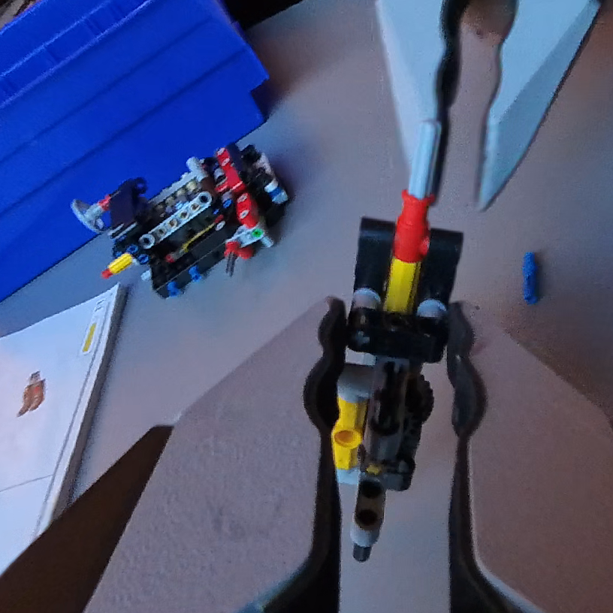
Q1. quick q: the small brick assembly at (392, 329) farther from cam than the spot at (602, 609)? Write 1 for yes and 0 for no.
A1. 1

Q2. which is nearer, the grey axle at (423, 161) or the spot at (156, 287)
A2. grey axle at (423, 161)

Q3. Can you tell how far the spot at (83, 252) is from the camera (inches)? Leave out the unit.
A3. 19

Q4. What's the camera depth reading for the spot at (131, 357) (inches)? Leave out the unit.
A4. 14

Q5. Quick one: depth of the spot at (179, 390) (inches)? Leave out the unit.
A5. 12

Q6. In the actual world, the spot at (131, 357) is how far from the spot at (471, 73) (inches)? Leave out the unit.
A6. 10

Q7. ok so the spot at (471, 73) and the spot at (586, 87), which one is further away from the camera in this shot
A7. spot at (471, 73)

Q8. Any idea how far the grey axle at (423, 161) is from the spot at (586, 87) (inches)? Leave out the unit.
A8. 8

